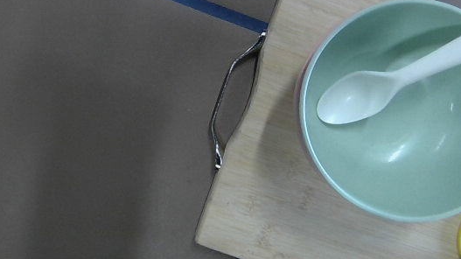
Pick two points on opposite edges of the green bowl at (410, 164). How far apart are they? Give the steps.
Physical size: about 13.2 cm
Opposite edges: (391, 1), (391, 219)
Apparent size = 219 - 1 = 218 px
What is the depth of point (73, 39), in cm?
32.0
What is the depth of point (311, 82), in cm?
27.2
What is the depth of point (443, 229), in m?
0.325
